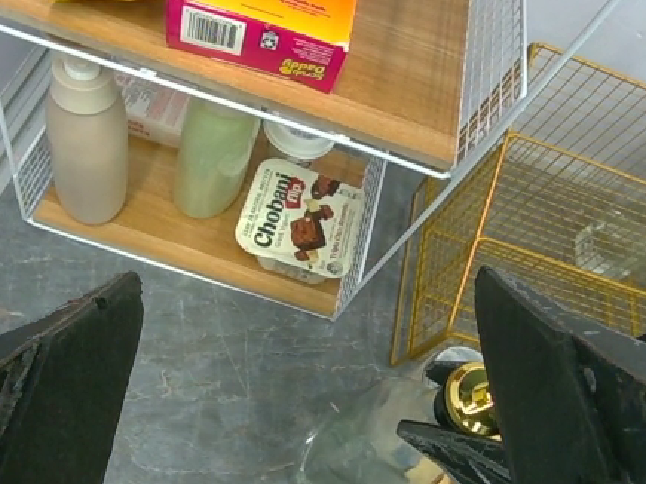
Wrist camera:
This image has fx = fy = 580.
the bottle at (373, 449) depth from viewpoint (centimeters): 35.6
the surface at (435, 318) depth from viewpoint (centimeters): 58.6
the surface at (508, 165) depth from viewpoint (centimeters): 73.5
